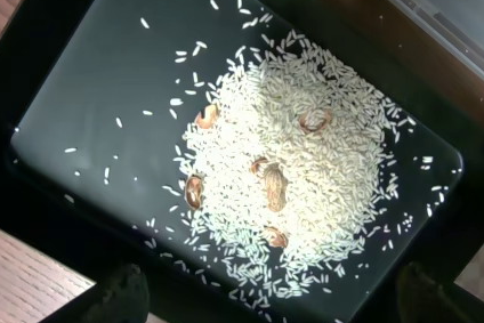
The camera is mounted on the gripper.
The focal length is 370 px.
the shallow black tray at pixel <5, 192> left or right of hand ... left
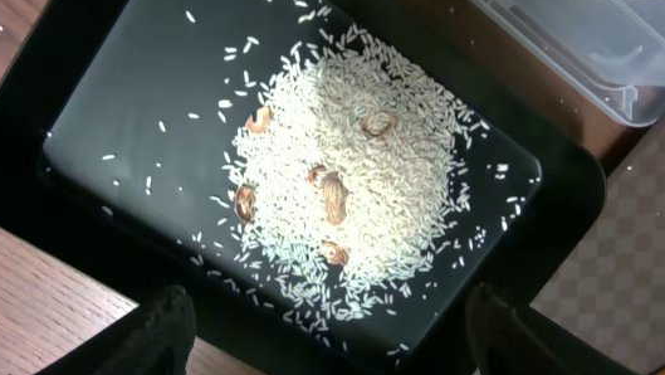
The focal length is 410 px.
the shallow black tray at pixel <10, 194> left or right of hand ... left
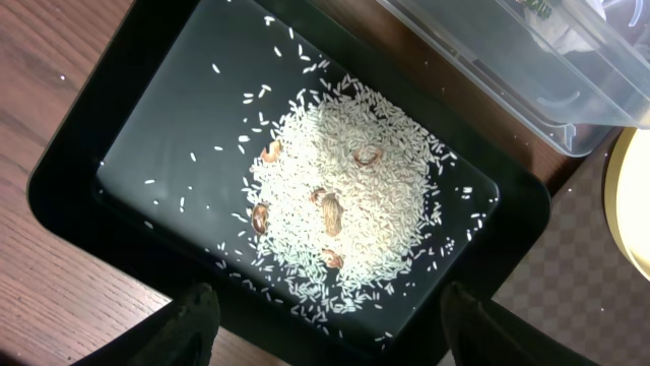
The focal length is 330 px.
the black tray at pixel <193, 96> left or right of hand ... left
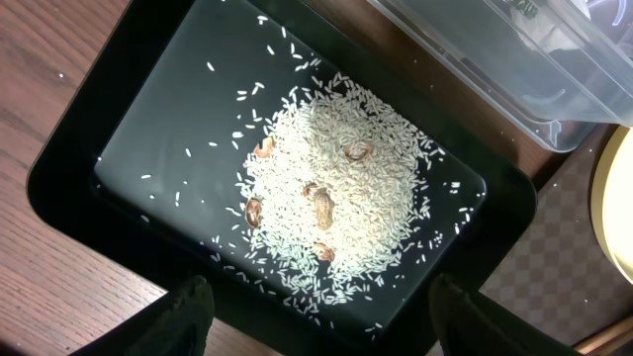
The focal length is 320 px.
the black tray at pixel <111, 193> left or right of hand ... left
